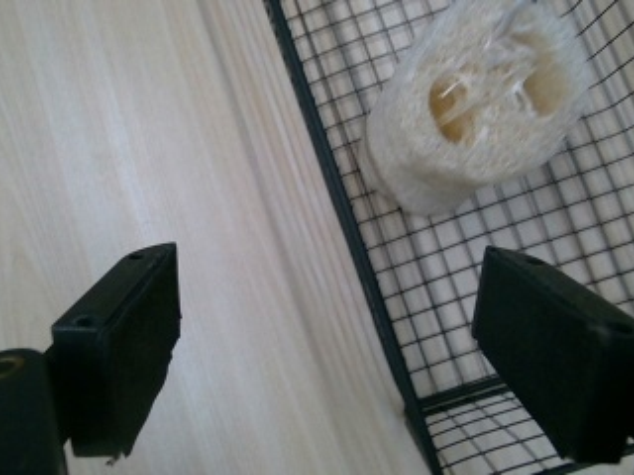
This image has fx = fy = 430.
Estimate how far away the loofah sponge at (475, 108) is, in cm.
14.6
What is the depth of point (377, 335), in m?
0.217
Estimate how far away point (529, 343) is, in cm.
7.9
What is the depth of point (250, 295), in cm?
22.3
